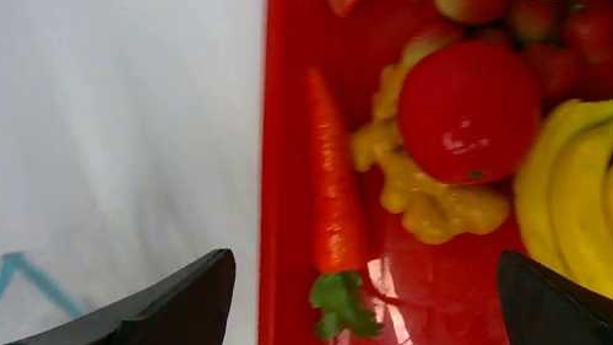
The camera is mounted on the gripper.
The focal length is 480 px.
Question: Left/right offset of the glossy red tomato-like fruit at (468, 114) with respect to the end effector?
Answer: right by 5 cm

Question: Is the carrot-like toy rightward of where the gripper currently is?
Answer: no

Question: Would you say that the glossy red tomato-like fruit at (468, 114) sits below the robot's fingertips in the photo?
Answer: no

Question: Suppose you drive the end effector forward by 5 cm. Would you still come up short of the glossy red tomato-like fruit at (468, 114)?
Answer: yes

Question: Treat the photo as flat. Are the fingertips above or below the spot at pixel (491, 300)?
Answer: above

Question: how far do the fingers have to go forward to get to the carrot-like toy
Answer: about 12 cm

